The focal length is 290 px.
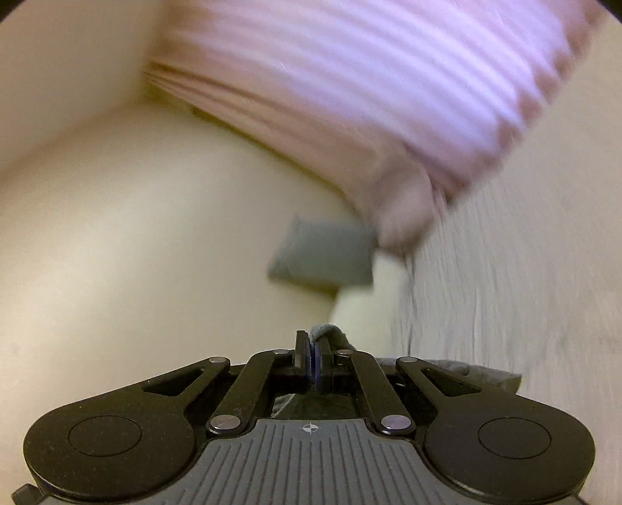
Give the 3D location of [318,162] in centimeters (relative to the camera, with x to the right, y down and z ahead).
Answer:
(11.1, -58.4, 163.8)

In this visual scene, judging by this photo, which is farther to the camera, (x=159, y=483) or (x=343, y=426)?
(x=343, y=426)

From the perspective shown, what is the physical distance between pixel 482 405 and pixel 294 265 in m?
1.24

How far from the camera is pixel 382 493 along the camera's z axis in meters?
0.04

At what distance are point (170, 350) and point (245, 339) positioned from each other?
298 millimetres

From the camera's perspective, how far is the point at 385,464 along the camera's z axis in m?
0.04

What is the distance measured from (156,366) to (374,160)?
4.649 ft

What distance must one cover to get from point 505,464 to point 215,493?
0.178ft

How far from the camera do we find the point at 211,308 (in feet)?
3.63

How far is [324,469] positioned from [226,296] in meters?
1.16

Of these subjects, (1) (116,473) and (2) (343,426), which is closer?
(1) (116,473)

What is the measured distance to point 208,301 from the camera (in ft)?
3.67

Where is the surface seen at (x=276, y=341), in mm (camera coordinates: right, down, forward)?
(-94, 319, 1119)

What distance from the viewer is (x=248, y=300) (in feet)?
3.88

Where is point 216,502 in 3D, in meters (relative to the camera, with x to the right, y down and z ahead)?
(-0.014, 0.040, 0.034)

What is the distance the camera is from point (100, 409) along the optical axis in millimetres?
50

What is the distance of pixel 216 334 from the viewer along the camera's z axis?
1050 millimetres

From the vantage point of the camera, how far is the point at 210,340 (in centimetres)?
103.2

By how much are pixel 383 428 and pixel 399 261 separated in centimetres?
123.3

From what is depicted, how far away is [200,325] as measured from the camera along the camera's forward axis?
1.05 m
